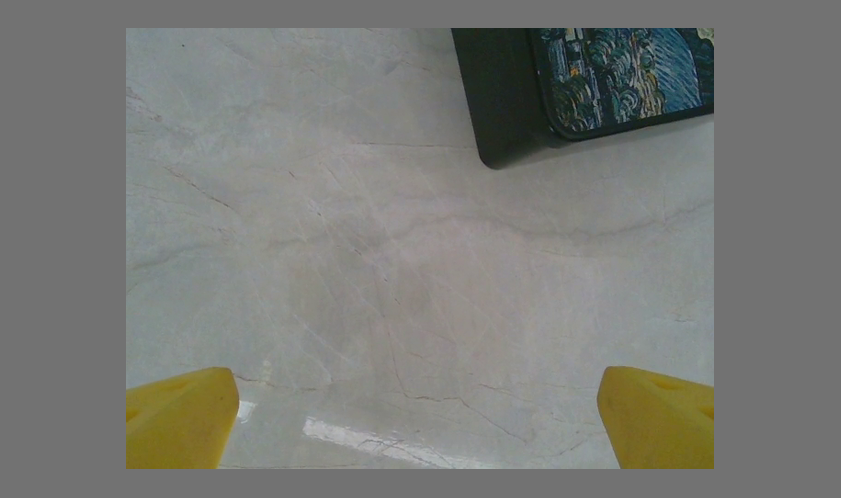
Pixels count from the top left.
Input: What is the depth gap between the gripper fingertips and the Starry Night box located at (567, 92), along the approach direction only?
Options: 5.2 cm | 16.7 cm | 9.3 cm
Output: 9.3 cm
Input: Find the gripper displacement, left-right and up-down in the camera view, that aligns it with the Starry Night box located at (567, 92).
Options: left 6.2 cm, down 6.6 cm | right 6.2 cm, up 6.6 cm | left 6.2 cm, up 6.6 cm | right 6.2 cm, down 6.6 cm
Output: right 6.2 cm, up 6.6 cm
